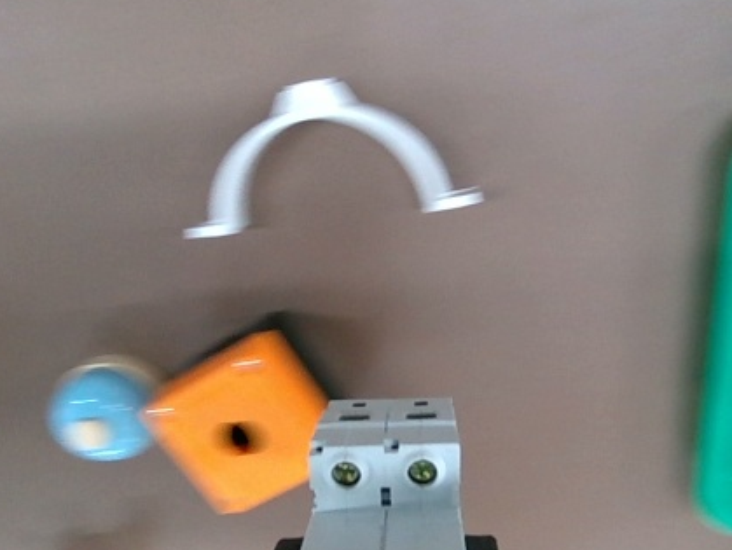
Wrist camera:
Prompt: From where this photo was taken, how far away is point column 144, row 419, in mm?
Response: 403 mm.

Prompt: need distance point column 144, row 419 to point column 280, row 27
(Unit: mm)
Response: 232 mm.

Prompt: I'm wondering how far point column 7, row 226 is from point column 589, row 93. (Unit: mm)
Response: 332 mm.

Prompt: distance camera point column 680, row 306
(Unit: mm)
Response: 373 mm.

